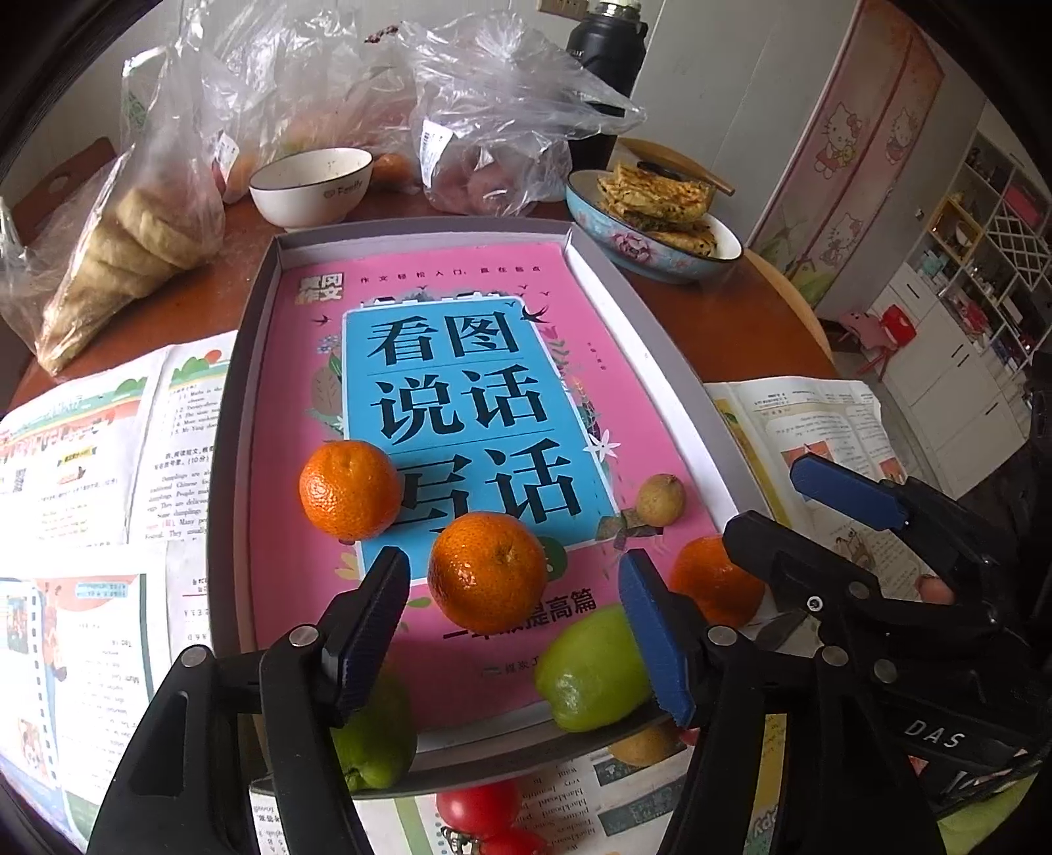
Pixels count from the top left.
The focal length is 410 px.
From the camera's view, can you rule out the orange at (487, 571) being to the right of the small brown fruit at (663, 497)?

yes

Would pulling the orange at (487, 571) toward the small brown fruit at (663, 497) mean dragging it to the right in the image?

yes

